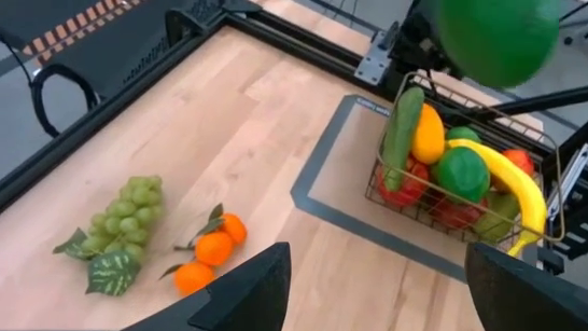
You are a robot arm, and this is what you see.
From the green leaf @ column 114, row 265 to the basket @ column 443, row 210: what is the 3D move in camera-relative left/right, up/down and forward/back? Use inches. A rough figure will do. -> right by 15, up by 2, forward by 5
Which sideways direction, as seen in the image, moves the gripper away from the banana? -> left
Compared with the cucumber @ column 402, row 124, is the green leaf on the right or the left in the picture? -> left
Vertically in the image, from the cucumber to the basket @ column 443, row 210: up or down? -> down
